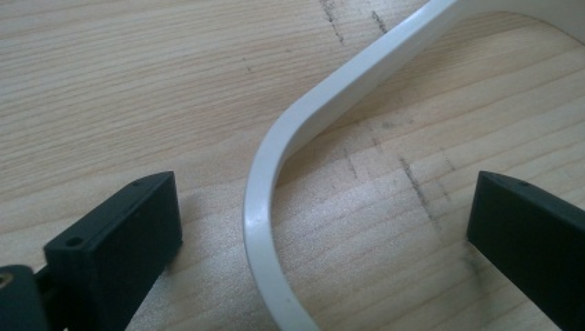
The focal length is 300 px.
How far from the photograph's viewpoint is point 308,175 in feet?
0.350

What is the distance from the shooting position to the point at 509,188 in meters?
0.073

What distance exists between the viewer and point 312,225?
10.0cm

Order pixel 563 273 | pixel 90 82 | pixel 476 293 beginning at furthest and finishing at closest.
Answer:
pixel 90 82, pixel 476 293, pixel 563 273

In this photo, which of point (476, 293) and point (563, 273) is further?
point (476, 293)

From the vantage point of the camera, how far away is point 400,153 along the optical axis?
111 millimetres

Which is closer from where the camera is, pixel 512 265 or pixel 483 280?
pixel 512 265

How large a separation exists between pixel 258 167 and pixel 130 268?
0.035m

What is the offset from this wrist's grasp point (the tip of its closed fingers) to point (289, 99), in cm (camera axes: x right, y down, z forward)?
(-1.1, -3.3, 0.6)

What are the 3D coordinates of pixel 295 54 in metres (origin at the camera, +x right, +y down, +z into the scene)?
(0.001, -0.048, 0.128)

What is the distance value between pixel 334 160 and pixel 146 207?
64mm

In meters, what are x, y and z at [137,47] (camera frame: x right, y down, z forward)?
(-0.066, -0.050, 0.127)

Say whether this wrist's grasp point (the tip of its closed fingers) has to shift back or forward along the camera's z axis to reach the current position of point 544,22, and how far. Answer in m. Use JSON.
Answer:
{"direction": "forward", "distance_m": 0.027}

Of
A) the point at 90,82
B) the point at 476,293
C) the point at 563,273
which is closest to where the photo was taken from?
the point at 563,273

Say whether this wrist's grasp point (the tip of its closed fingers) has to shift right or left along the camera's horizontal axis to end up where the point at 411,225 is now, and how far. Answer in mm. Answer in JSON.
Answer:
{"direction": "right", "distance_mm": 31}

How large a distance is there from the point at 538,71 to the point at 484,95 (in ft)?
0.101

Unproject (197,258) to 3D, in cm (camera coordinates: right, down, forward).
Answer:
(-3.0, 3.0, 9.5)

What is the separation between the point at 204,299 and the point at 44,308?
48 millimetres

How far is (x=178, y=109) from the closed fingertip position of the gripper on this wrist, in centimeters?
6.1

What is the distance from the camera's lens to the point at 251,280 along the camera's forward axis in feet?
0.306

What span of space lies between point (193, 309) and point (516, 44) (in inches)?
6.71

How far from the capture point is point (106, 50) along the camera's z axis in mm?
125

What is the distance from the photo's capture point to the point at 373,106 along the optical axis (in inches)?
4.68

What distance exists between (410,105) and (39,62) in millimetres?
152

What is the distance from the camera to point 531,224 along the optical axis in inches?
2.64

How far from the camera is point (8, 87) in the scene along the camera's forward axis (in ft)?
0.383

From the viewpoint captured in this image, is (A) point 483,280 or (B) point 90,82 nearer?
(A) point 483,280
